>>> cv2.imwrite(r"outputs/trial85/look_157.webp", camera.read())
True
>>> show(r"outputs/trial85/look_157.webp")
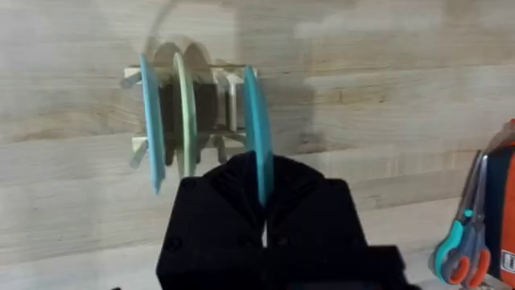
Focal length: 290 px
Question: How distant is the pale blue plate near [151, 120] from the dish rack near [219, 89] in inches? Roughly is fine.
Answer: ~5 inches

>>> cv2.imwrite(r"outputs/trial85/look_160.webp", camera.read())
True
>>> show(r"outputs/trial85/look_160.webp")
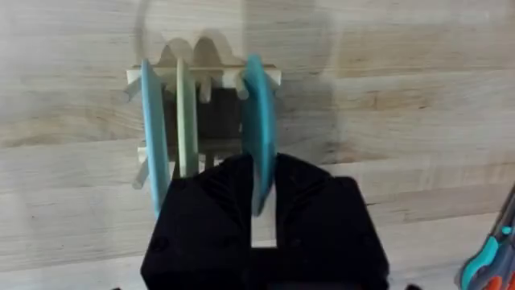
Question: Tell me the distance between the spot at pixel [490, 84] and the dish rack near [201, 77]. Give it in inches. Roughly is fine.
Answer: ~12 inches

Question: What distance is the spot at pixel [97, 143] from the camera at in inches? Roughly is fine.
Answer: ~11 inches

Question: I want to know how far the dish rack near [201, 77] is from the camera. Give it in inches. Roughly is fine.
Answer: ~9 inches

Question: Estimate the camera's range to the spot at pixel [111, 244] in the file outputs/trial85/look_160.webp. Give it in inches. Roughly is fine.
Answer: ~12 inches

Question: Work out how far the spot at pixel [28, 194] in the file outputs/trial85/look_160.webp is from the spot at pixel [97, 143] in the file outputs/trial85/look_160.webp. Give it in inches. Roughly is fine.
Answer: ~3 inches

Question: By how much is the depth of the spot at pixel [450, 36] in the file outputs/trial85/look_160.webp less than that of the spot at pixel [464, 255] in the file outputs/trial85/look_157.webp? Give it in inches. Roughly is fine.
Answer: 6 inches

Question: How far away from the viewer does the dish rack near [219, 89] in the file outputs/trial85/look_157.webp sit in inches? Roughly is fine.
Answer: ~12 inches

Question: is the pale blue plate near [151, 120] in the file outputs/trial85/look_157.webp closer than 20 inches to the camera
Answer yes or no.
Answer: yes

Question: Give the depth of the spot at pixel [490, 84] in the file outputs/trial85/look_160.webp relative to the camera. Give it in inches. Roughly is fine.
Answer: ~12 inches

